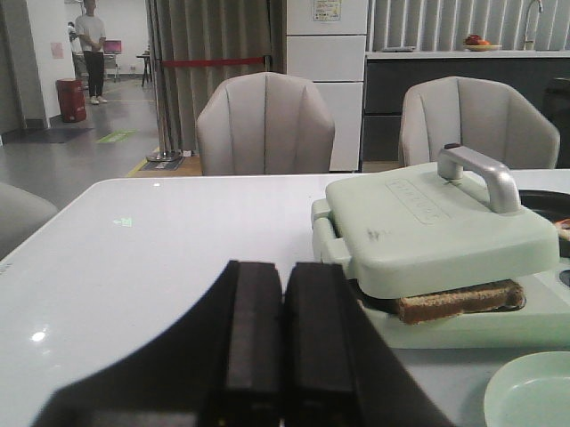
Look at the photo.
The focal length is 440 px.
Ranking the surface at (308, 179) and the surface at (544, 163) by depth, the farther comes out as the surface at (544, 163).
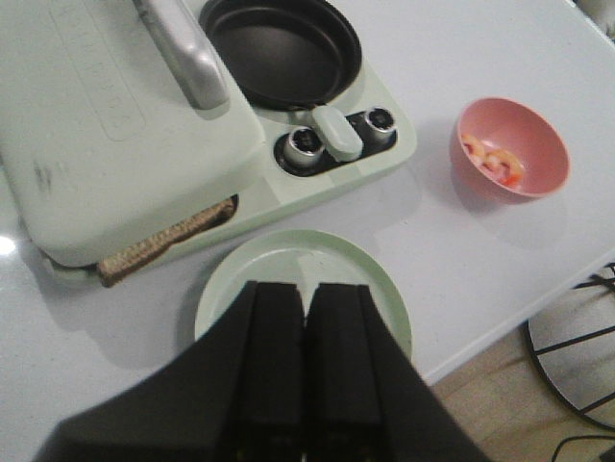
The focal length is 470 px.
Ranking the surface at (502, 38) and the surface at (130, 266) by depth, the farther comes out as the surface at (502, 38).
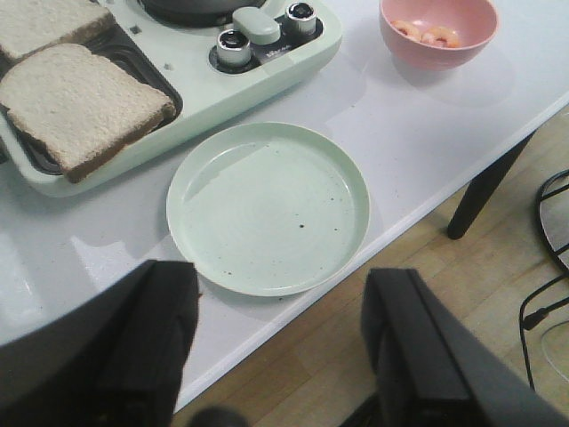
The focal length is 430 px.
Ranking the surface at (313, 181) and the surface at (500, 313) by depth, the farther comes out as the surface at (500, 313).
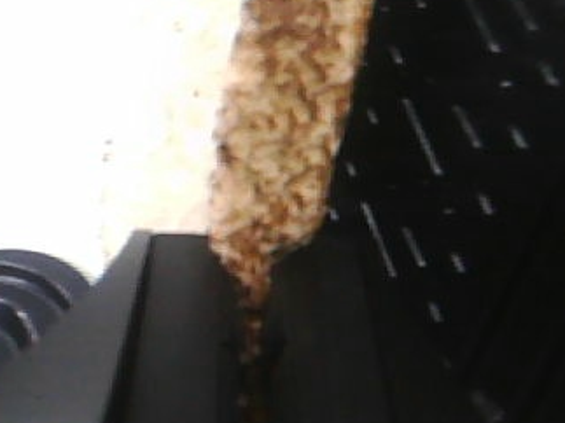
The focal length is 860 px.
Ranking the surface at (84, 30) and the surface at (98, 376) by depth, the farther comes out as the surface at (84, 30).
